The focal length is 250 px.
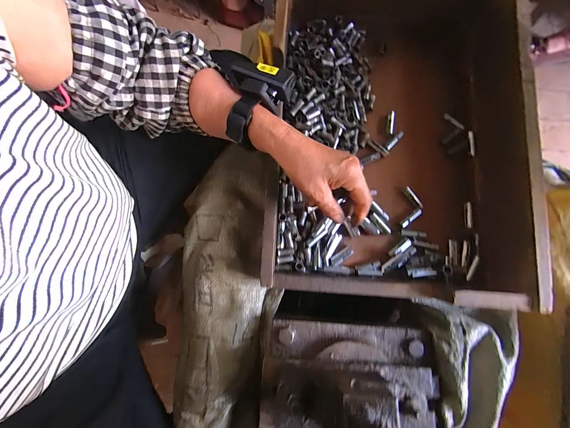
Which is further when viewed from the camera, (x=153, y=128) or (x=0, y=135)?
(x=153, y=128)

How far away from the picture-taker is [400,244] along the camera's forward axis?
0.368 metres

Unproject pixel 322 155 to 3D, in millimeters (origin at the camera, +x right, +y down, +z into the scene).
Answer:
(40, -62, 264)

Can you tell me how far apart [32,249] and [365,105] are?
447 millimetres

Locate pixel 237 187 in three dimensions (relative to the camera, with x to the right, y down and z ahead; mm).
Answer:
(-75, -42, 394)

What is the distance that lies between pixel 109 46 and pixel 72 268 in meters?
0.215

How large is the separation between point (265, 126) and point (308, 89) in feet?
0.517

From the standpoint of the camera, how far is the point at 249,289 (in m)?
0.366

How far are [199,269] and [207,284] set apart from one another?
2.7cm

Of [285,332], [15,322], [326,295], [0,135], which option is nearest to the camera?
[0,135]

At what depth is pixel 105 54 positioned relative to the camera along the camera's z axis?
23.0cm

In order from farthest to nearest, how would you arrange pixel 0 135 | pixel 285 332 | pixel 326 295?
pixel 326 295
pixel 285 332
pixel 0 135

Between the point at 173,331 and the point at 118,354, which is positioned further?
the point at 173,331

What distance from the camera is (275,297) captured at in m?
0.380

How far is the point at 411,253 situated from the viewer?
1.191 ft

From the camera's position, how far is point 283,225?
36.5cm

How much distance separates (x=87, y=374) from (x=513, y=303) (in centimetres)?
55.9

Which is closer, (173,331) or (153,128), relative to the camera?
(153,128)

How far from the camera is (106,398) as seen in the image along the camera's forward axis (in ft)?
1.131

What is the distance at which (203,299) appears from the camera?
1.185 ft

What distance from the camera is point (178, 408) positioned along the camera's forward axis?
1.100ft

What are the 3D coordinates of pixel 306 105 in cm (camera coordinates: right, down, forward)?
(3.2, -16.2, 37.0)
